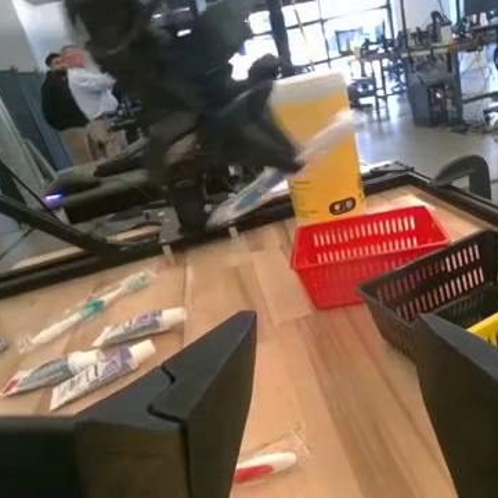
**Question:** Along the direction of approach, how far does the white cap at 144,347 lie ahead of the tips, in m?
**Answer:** 0.277 m

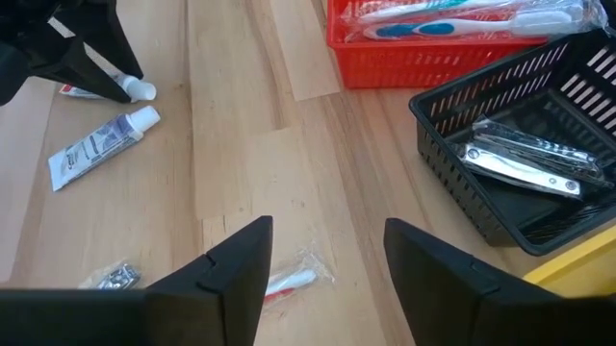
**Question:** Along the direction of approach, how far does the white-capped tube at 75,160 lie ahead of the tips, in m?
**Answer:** 0.148 m

